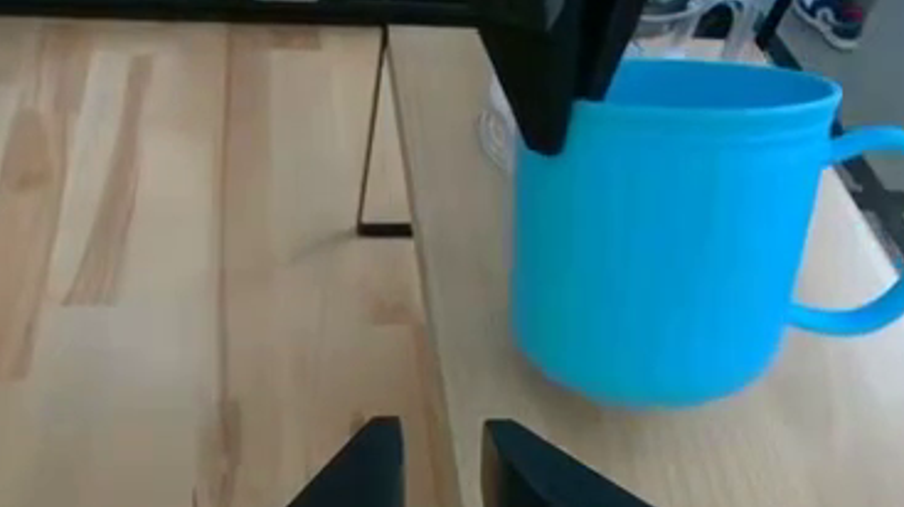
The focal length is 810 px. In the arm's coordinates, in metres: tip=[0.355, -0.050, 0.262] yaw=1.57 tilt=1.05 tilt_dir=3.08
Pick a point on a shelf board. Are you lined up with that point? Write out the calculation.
Shelf board: at (686, 478)
Going straight down, the gripper lands: below the picture
Offset right in the picture ≈ 0.098 m
Offset up in the picture ≈ 0.068 m
Picture right, in the arm's axes = (cos(yaw), sin(yaw)) = (cos(1.57), sin(1.57)) = (0.001, 1.000)
Picture up, in the arm's axes = (-sin(yaw), cos(yaw)) = (-1.000, 0.001)
Move = offset right × picture right + offset up × picture up = 0.098 × (0.001, 1.000) + 0.068 × (-1.000, 0.001) = (-0.068, 0.098) m
Target = tip + move = (0.355, -0.050) + (-0.068, 0.098) = (0.287, 0.048) m
Length of the move = √((-0.068)² + 0.098²) = 0.119 m
Lined up (within 0.02 m)? 0.119 ≥ 0.02, so no
